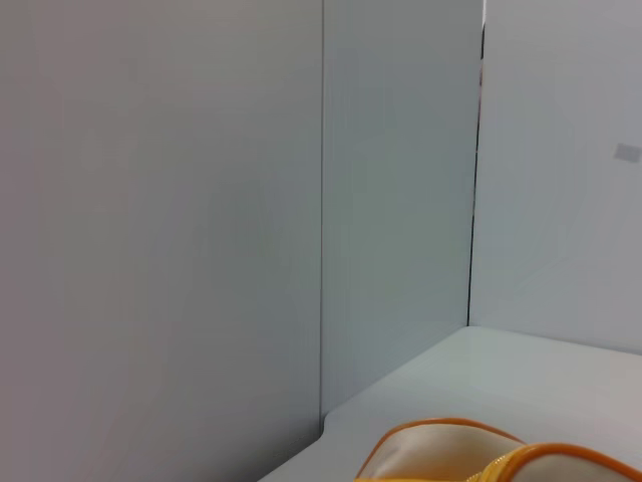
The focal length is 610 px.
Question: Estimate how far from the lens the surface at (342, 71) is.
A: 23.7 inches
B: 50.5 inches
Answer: A

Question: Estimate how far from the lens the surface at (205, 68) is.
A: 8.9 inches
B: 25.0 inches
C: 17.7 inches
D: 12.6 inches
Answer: C

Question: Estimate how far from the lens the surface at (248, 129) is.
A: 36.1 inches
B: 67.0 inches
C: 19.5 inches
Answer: C

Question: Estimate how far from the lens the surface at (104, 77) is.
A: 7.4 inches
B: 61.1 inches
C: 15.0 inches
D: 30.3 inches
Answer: C

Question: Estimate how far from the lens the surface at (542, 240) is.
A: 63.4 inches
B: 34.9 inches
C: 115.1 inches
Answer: B

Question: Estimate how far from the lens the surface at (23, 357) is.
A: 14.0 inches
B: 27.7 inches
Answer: A

